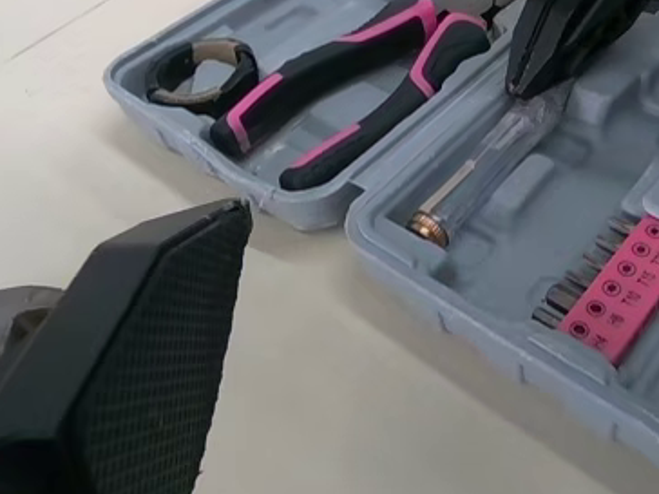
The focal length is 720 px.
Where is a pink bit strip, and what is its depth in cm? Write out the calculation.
Pixel: (638, 279)
Opposite edges: (603, 266), (658, 305)
Span in the image = sqrt((658 - 603)^2 + (305 - 266)^2) = 67 px
Actual span: about 1.7 cm
Depth = focal length * actual span / span in the image = 720 * 1.7 / 67 = 18.3 cm
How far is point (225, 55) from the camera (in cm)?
27.8
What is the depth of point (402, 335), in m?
0.20
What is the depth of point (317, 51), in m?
0.26
